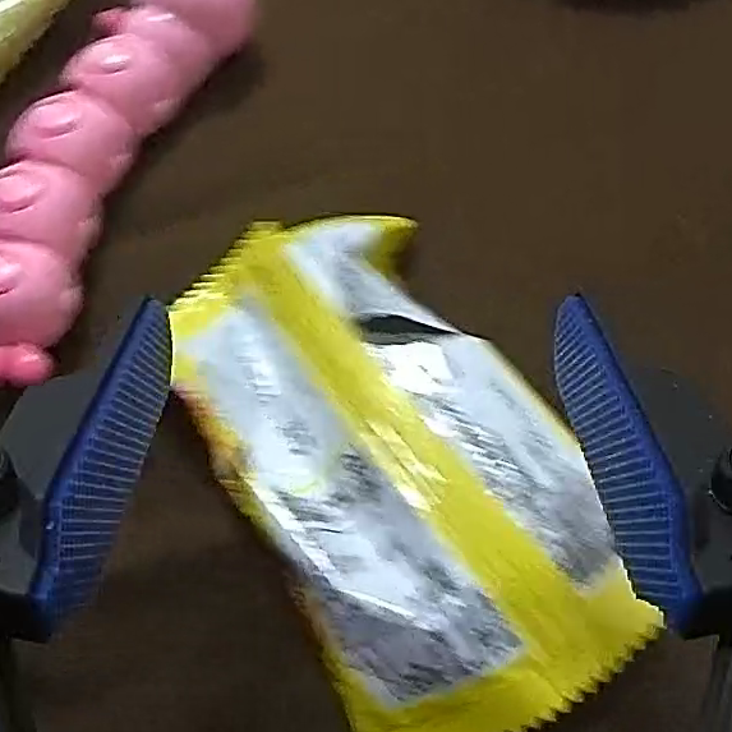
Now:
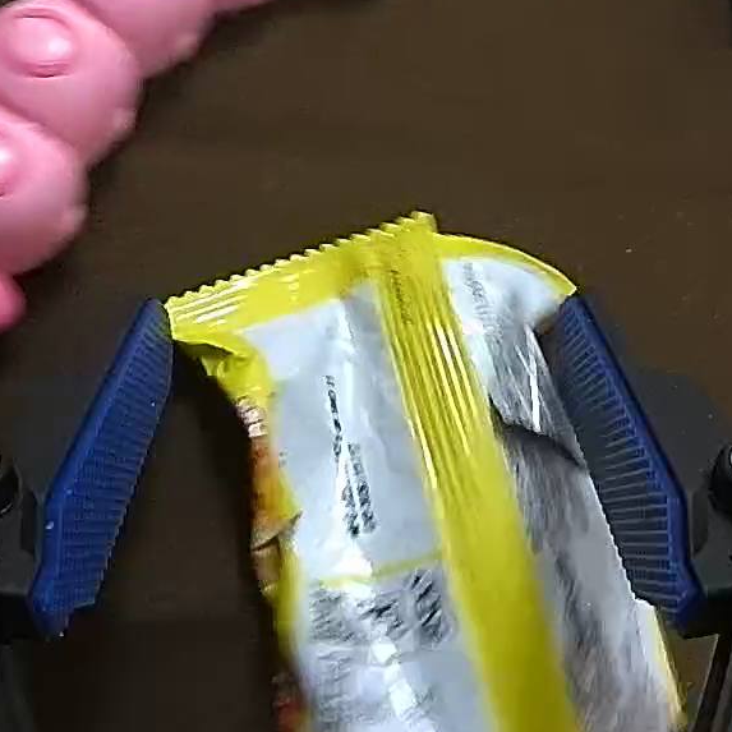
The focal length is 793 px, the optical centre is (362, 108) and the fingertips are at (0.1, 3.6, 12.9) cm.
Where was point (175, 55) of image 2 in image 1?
[116, 173]
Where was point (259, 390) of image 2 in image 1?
[186, 372]
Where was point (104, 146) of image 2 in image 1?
[82, 245]
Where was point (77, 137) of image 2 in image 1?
[57, 242]
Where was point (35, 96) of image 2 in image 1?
[19, 223]
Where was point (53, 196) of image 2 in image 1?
[51, 282]
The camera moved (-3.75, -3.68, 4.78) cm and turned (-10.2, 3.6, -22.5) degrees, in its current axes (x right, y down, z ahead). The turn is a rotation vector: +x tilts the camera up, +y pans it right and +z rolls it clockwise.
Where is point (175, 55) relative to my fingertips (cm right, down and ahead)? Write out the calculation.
Match in image 1: (116, 173)
Lens distortion: small
Corrected for the turn = (116, 173) rotated by (10.2, -3.6, 22.5) degrees = (79, -78)
Disparity in y = -78 - 55 = -133 px
Pixels from centre = -78 - 108 = -186 px
Depth = (focal length * move down - pixels from centre * move ahead) / disparity = (793 * (-3.68) - (-186) * 4.78) / (-133) = (-2918.24 - (-889.08)) / (-133) = -2029.16 / (-133) = 15.3 cm
Right of the camera = (x - centre x) * depth / focal length = (175 - 362) * 15.3 / 793 = -3.6 cm
Down from the camera = (y - centre y) * depth / focal length = (55 - 108) * 15.3 / 793 = -1.0 cm
Offset = (right, down, depth) - fingertips = (-3.6, -1.0, 15.3) - (0.1, 3.6, 12.9) = (-3.7, -4.6, 2.4) cm
If I closed now, would that point be between the fingertips? no
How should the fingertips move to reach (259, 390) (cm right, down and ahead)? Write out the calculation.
Match in image 1: (186, 372)
Lens distortion: large, but it mostly cancels out here
Corrected for the turn = (186, 372) rotated by (10.2, -3.6, 22.5) degrees = (81, 135)
Disparity in y = 135 - 390 = -255 px
Pixels from centre = 135 - 108 = 27 px
Depth = (focal length * move down - pixels from centre * move ahead) / disparity = (793 * (-3.68) - 27 * 4.78) / (-255) = (-2918.24 - 129.06) / (-255) = -3047.3 / (-255) = 12.0 cm
Right of the camera ≈ -1.6 cm
Down from the camera ≈ 4.5 cm
Offset = (right, down, depth) - fingertips = (-1.6, 4.5, 12.0) - (0.1, 3.6, 12.9) = (-1.7, 0.9, -0.9) cm
If I closed now, would that point be between the fingertips? yes
